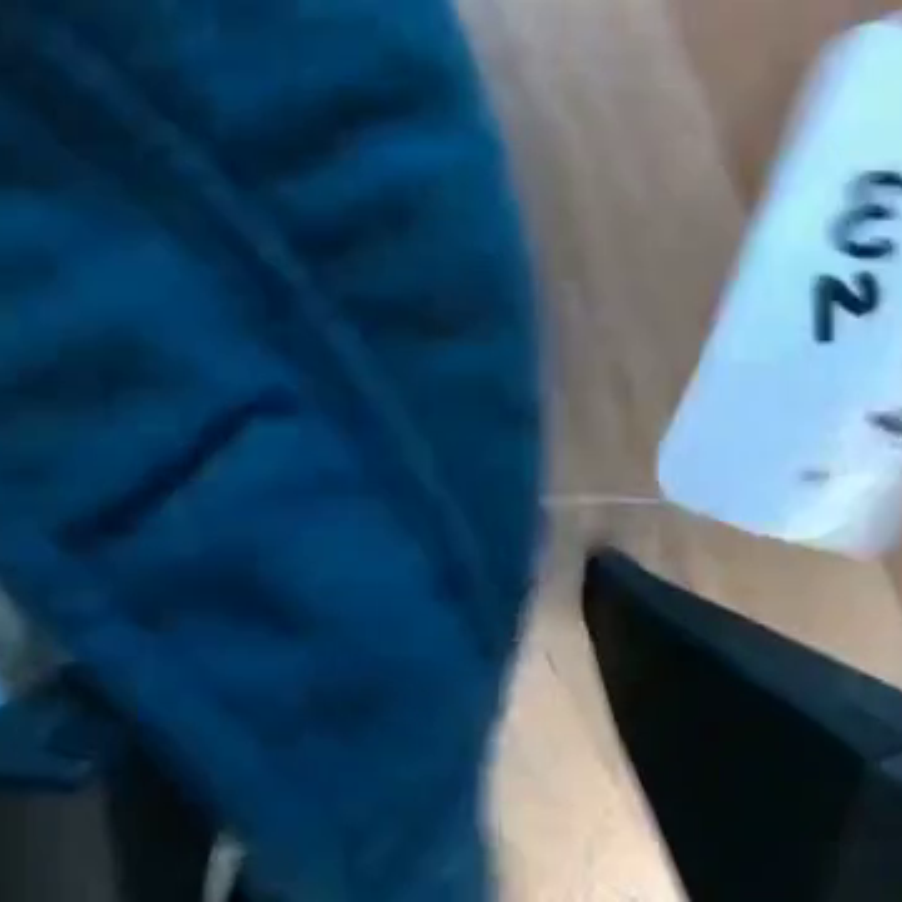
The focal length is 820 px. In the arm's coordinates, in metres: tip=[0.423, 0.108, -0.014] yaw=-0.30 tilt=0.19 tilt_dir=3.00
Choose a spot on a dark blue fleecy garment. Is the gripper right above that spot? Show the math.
Dark blue fleecy garment: at (78, 251)
Spot straight below the gripper: (423, 592)
Gap right in the picture ~ -0.040 m
Gap up in the picture ~ 0.045 m
Picture right, in the arm's axes = (cos(yaw), sin(yaw)) = (cos(-0.30), sin(-0.30)) = (0.955, -0.296)
Picture up, in the arm's axes = (-sin(yaw), cos(yaw)) = (0.296, 0.955)
Move = gap right * picture right + gap up * picture up = -0.040 * (0.955, -0.296) + 0.045 * (0.296, 0.955) = (-0.025, 0.055) m
New position = tip + move = (0.423, 0.108) + (-0.025, 0.055) = (0.398, 0.163) m
Length of the move = sqrt((-0.025)**2 + 0.055**2) = 0.060 m
Lined up (within 0.02 m)? 0.060 >= 0.02, so no
